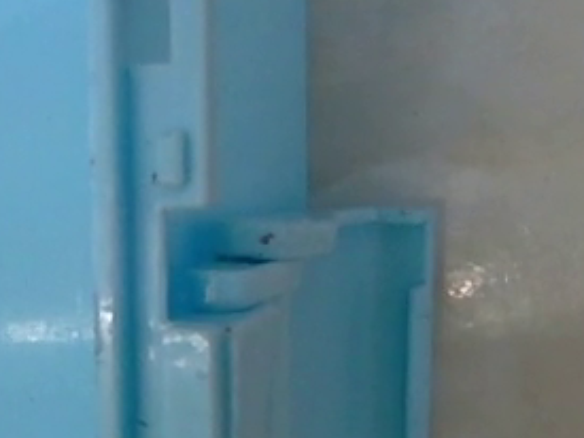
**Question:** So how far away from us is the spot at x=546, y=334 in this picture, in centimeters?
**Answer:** 12.8 cm

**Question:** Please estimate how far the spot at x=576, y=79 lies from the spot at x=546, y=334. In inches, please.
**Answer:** 1.5 in

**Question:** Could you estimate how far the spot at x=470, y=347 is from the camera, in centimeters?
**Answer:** 13.1 cm

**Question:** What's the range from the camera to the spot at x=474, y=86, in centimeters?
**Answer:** 13.0 cm

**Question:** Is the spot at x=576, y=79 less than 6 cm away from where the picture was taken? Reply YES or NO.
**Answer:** NO

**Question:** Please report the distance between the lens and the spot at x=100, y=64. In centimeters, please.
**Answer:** 7.8 cm

